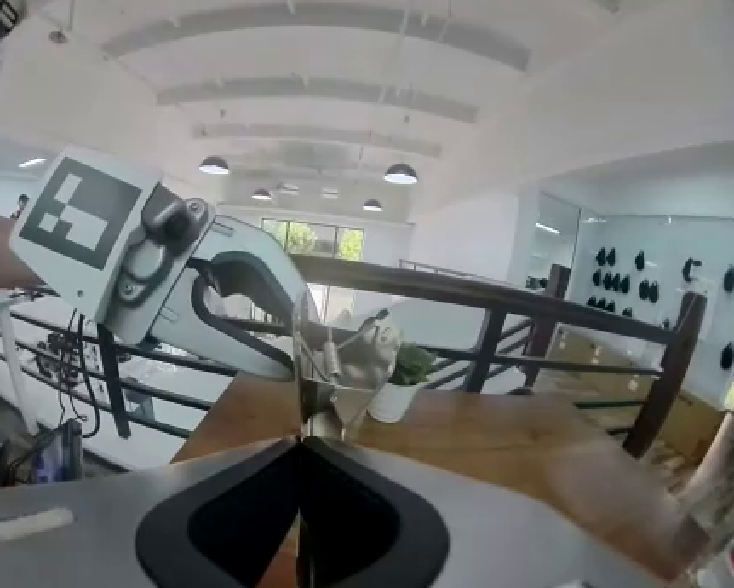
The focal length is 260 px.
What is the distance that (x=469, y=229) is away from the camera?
4249 millimetres

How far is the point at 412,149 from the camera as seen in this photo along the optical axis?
4.89m

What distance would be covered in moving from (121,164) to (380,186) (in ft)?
20.67

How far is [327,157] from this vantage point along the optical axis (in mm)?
5317

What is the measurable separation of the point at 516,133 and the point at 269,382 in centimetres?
414.9

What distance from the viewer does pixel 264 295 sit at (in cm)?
17.6

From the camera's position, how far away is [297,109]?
394.7 centimetres

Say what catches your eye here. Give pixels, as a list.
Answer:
- clip [315, 363]

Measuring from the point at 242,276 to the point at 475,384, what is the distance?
883 mm

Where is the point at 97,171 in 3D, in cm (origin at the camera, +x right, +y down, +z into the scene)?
(-14.7, -7.5, 8.9)

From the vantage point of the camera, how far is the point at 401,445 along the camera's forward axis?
437 millimetres

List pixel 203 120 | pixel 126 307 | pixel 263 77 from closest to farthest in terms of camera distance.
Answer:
1. pixel 126 307
2. pixel 263 77
3. pixel 203 120

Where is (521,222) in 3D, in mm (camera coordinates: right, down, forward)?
(2097, -953, 3314)

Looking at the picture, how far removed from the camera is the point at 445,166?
200.04 inches

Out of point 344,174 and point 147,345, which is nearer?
point 147,345

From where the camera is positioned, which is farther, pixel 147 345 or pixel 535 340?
pixel 535 340

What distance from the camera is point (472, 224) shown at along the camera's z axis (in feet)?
13.64

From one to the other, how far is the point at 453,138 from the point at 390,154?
51.34 inches
